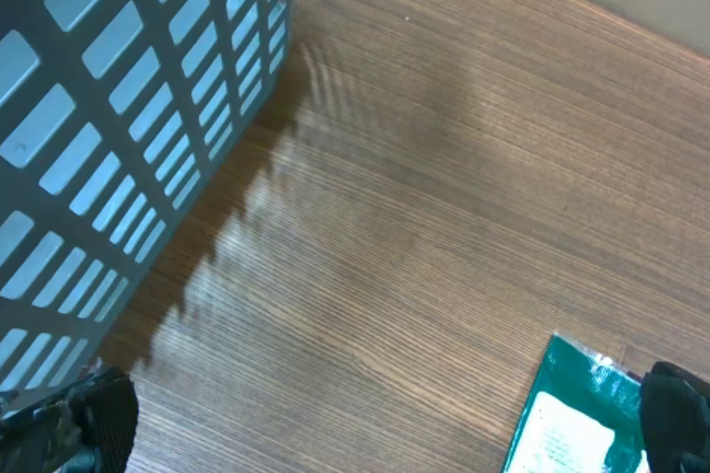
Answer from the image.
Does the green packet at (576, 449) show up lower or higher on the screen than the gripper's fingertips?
lower
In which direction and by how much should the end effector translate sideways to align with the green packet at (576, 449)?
right: 11.4 centimeters
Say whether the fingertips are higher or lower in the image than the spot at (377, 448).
higher
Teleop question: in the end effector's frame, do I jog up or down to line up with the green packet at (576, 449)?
down
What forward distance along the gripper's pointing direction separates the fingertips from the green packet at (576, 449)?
13.7 centimeters
